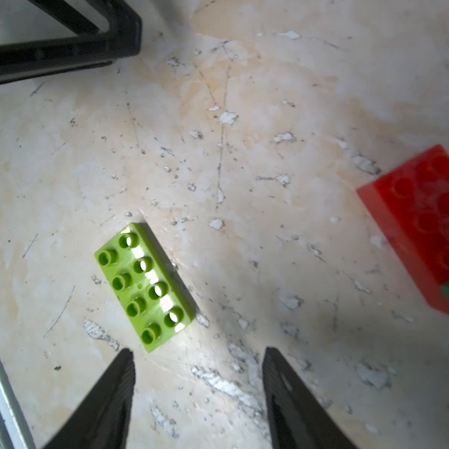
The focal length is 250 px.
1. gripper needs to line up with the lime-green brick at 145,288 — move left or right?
left
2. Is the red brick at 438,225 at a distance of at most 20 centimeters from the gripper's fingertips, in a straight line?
yes
